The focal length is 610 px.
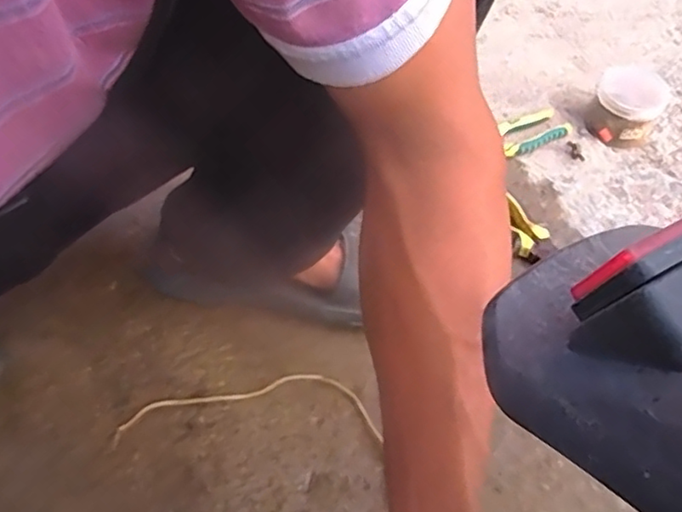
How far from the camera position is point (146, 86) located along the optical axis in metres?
0.501

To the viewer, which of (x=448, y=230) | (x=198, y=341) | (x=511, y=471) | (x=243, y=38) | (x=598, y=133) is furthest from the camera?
(x=598, y=133)

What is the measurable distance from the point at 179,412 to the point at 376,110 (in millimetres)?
361

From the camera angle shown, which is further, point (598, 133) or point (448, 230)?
point (598, 133)

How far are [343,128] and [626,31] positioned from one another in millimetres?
698

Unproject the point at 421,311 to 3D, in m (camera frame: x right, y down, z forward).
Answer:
(0.043, 0.030, 0.325)

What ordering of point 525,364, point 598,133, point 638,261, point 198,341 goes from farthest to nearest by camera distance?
1. point 598,133
2. point 198,341
3. point 525,364
4. point 638,261

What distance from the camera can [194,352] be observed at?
23.42 inches

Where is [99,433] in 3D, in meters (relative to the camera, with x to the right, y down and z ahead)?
(-0.214, 0.158, 0.539)

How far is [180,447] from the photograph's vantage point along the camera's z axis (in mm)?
531

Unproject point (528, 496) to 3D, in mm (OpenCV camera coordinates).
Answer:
(161, 206, 518)

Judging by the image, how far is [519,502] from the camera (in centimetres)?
51.5

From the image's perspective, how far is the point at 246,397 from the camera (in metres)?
0.555

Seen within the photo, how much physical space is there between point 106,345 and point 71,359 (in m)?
0.034

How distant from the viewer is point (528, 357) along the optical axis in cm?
19.6

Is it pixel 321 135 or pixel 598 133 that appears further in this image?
pixel 598 133

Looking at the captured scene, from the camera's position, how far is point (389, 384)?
0.342 m

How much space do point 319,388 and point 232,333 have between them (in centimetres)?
10.5

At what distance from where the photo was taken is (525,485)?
52.3 centimetres

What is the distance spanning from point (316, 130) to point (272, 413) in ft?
0.836

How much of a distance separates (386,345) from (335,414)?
230 millimetres

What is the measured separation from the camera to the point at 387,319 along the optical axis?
339 mm

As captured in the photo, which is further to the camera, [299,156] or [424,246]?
[299,156]
